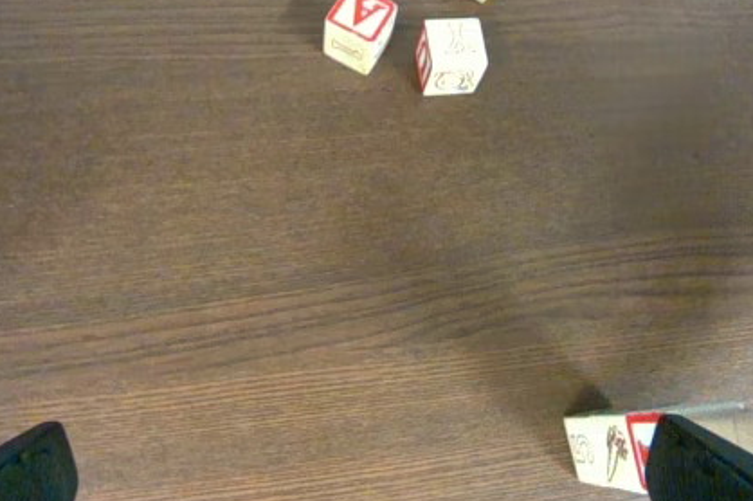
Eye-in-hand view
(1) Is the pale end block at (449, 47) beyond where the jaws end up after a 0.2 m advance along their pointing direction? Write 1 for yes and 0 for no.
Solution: 1
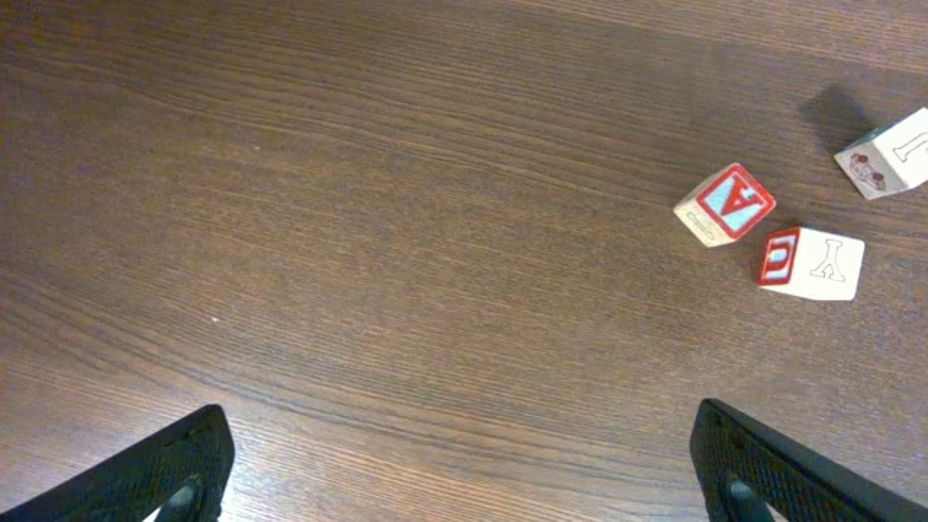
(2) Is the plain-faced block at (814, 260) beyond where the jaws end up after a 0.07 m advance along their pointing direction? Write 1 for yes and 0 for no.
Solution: 1
